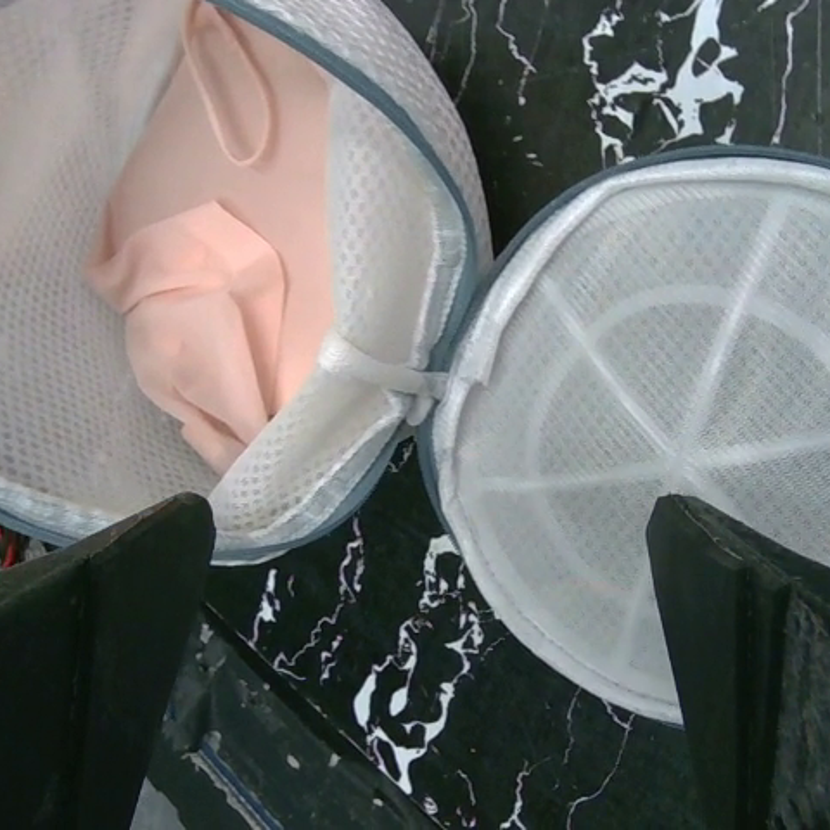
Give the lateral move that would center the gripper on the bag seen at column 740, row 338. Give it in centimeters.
7.7 to the right
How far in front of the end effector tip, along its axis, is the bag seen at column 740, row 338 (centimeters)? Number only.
5.2
